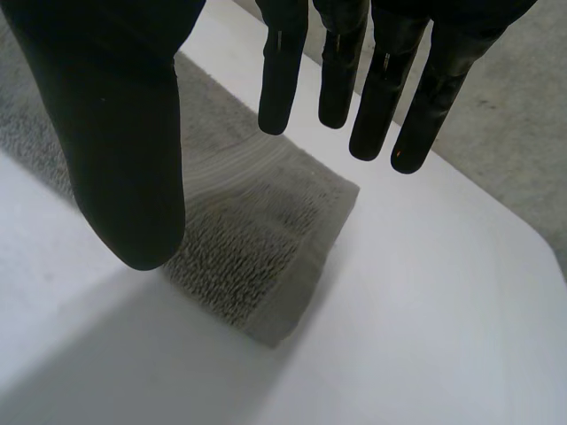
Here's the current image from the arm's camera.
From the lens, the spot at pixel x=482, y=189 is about 61.1 cm away.
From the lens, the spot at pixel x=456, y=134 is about 59.9 cm away.
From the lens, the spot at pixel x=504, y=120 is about 56.0 cm away.
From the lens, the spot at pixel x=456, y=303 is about 29.5 cm away.
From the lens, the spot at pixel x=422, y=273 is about 30.1 cm away.
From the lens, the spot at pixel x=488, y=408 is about 23.1 cm away.
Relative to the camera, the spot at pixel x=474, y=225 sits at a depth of 45.1 cm.
